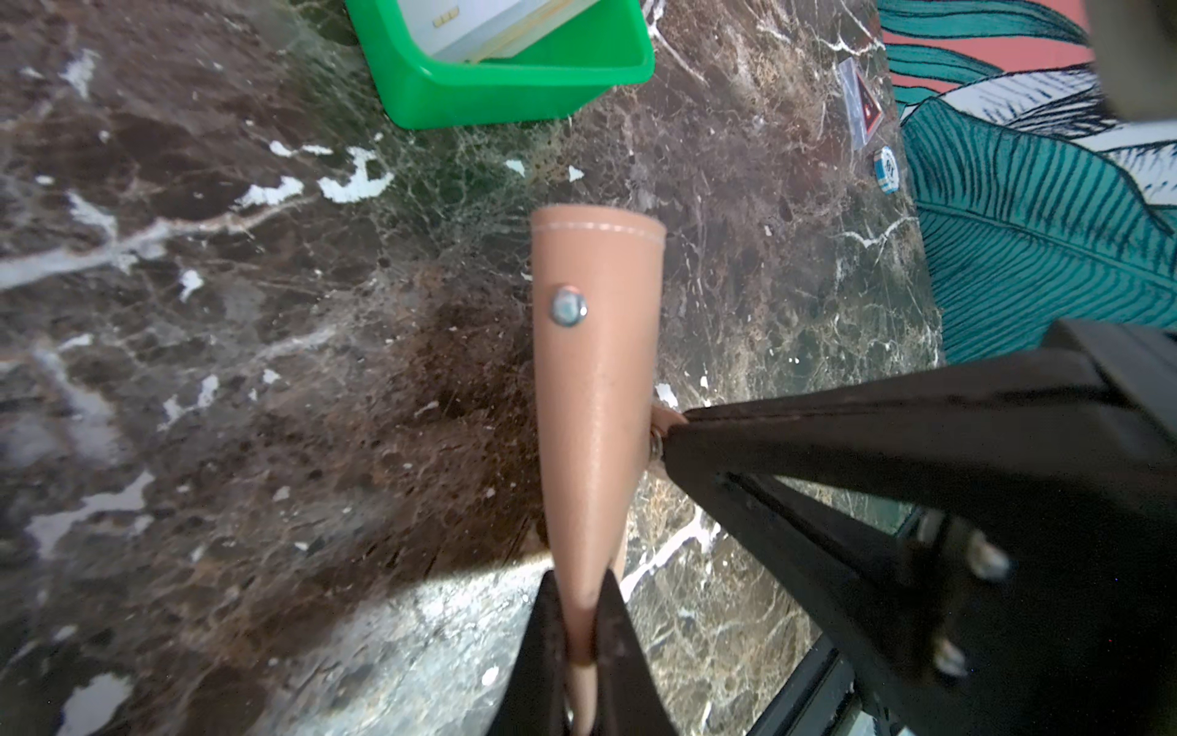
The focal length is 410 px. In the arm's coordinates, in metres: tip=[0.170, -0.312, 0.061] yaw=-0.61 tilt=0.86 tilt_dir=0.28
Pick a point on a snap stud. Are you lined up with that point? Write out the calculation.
Snap stud: pixel (569, 311)
Going straight down, the gripper lands at: (480, 545)
Error right in the picture ≈ -0.020 m (measured in the arm's xy plane; from this camera angle, the point appears right of the landing spot)
Error up in the picture ≈ 0.053 m
Picture right, in the arm's axes = (cos(yaw), sin(yaw)) = (cos(-0.61), sin(-0.61)) = (0.820, -0.573)
Picture up, in the arm's axes = (-sin(yaw), cos(yaw)) = (0.573, 0.820)
Move = error right × picture right + error up × picture up = -0.020 × (0.820, -0.573) + 0.053 × (0.573, 0.820) = (0.014, 0.055) m
Goal = tip + move = (0.170, -0.312) + (0.014, 0.055) = (0.184, -0.257) m
Length of the move = √(0.014² + 0.055²) = 0.057 m
Lined up (within 0.02 m)? 0.057 ≥ 0.02, so no
